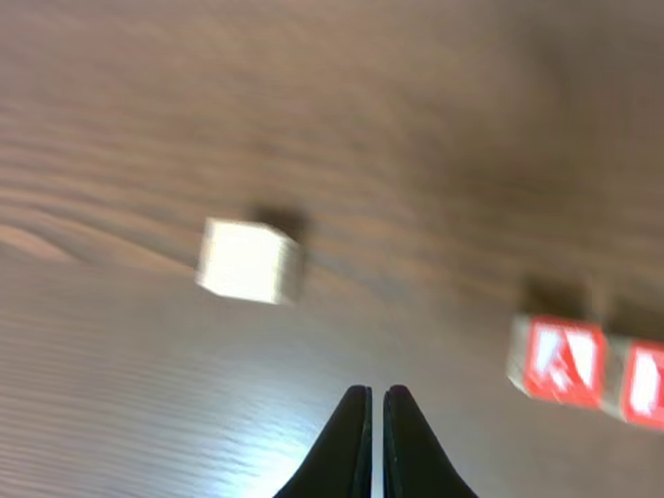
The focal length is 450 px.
How far away from the viewer does point x=515, y=419 sit, in centimeters? A rough figure will do. Write numbers in words.
Answer: Twenty centimetres
Between point x=509, y=184 and point x=57, y=192, which is further from where the shot was taken?
Answer: Point x=57, y=192
Estimate the camera's range to point x=82, y=354. I need it in centimeters. A rough figure will do. Write numbers in words.
Answer: Twenty-four centimetres
In this picture, how far from the camera is point x=652, y=64, in centimeters? A rough figure will do. Write numbers in words.
Answer: Twenty-one centimetres
How far away does point x=443, y=227 sit from the point where this was shot, in centimeters? A rough figure will do. Write numbers in words.
Answer: Twenty-two centimetres
Point x=353, y=260: more than 40 centimetres from the lens or not? Return a boolean.
Answer: False
Determine the distance from point x=652, y=64 to point x=57, y=192. I need it in centimeters. A rough figure will do. Write numbers in words.
Answer: Thirty-two centimetres
Estimate the real-world distance between point x=353, y=260 and point x=515, y=419. I need it in centimeters. A rough figure will do. Write numbers in words.
Answer: Eleven centimetres
